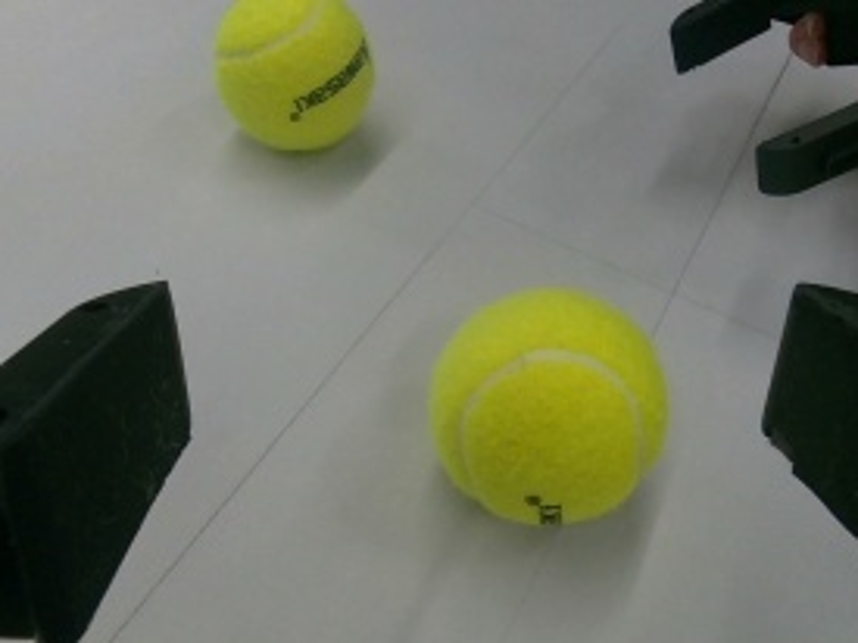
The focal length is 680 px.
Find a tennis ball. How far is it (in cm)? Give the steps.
Location: (547, 391)
Edges: (429, 405), (666, 405)
Size in pixels = 666 - 429 = 237 px
Actual size ≈ 6.3 cm
Depth = focal length × actual size / size in pixels = 680 × 6.3 / 237 = 18.1 cm
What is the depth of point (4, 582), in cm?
6.6
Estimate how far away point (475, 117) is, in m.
0.33
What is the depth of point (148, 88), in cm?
32.7
